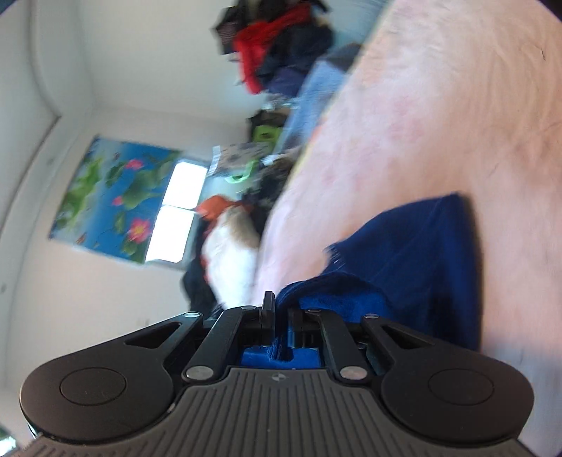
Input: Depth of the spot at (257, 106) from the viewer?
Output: 230.1 centimeters
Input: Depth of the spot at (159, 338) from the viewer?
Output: 7.4 centimeters
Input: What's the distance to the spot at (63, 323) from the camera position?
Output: 161.2 centimeters
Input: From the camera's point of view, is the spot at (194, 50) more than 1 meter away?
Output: Yes
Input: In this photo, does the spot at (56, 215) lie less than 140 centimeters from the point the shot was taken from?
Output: No
